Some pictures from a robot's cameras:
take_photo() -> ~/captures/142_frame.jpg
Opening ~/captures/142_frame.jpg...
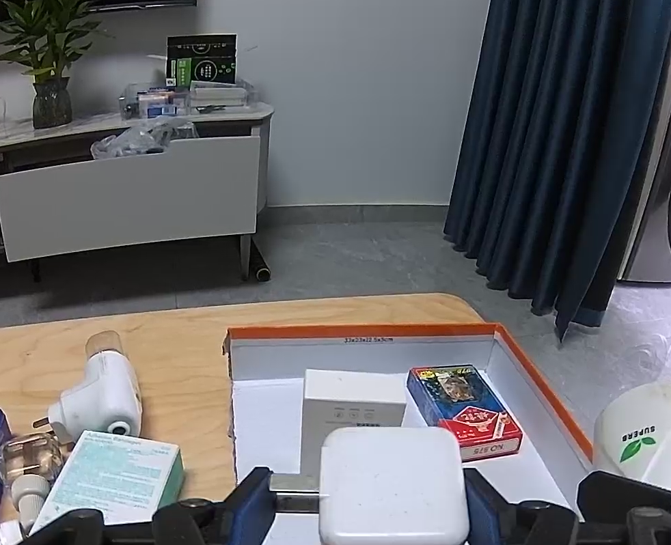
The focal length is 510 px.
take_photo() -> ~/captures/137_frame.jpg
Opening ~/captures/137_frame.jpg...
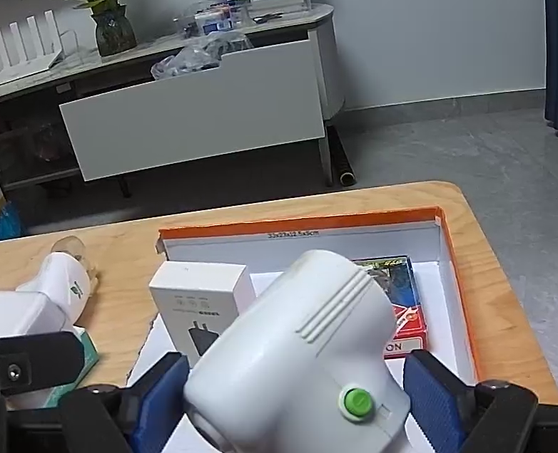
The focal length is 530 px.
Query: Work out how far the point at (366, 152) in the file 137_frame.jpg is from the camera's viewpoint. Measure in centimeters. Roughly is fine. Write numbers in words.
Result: one hundred fifty-eight centimetres
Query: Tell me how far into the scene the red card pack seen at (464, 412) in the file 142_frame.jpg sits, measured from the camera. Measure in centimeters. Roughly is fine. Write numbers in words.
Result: thirty-one centimetres
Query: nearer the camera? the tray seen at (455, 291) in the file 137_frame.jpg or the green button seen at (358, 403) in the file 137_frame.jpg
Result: the green button
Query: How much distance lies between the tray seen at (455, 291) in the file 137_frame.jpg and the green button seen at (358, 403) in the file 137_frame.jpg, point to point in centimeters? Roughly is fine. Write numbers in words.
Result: twenty-four centimetres
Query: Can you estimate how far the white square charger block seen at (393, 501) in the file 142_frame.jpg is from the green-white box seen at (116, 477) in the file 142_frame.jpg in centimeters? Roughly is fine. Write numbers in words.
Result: eighteen centimetres
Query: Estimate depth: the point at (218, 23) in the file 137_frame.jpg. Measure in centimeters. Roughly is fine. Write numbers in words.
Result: one hundred twenty-seven centimetres
